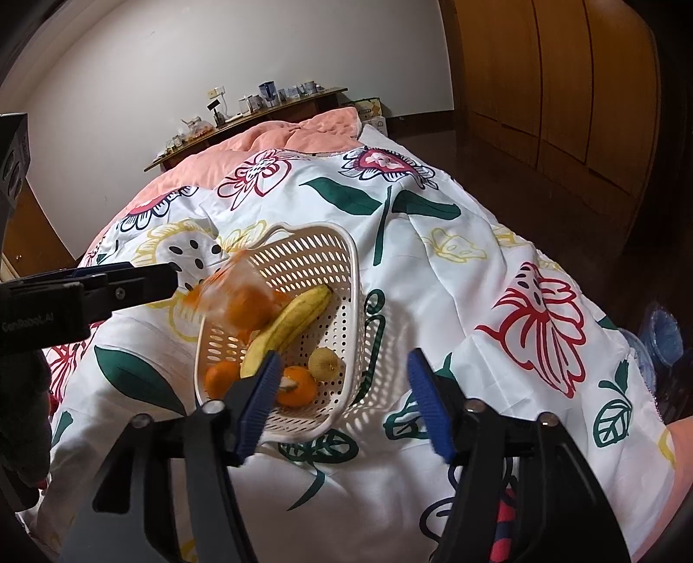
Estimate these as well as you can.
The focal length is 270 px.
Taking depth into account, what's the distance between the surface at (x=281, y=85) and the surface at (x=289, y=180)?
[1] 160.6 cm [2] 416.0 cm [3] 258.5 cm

[3]

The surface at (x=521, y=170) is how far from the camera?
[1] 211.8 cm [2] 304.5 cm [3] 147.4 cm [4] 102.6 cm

[3]

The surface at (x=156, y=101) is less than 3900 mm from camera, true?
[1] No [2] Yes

[2]

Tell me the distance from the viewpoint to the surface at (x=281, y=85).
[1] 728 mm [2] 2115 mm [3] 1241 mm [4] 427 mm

[2]

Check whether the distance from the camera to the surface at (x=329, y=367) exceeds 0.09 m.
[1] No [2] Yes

[2]

